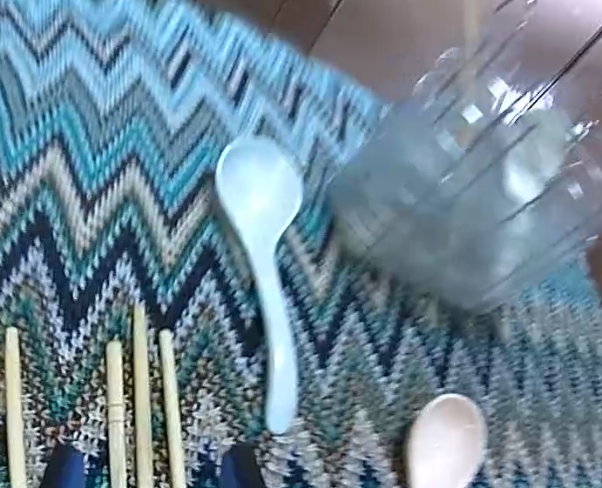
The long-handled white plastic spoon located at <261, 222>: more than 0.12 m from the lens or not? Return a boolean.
True
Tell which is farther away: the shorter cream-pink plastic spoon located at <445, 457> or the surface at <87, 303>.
shorter cream-pink plastic spoon located at <445, 457>
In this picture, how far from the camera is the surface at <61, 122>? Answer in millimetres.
256
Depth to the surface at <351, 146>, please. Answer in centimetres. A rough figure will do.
38
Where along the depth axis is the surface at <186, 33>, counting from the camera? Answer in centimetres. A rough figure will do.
36
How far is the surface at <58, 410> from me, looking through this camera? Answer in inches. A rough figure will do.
7
